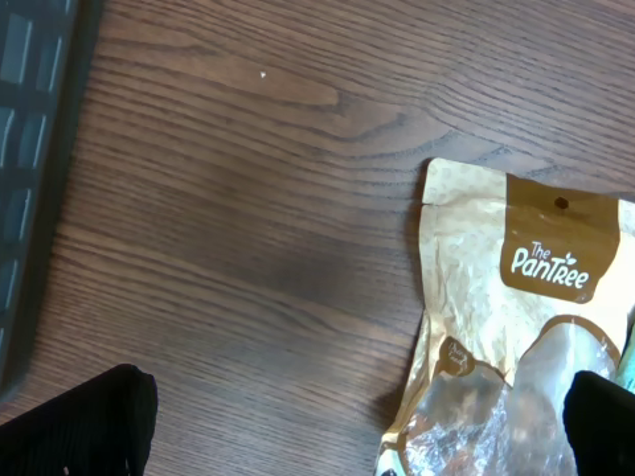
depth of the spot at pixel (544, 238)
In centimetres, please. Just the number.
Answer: 21.6
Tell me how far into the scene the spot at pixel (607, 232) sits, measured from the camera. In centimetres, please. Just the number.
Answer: 22.2
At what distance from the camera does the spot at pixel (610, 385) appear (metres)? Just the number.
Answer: 0.078
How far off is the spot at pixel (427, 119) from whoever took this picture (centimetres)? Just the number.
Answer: 24.1
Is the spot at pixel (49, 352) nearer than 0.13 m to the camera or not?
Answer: no
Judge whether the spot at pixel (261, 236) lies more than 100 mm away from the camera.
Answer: yes
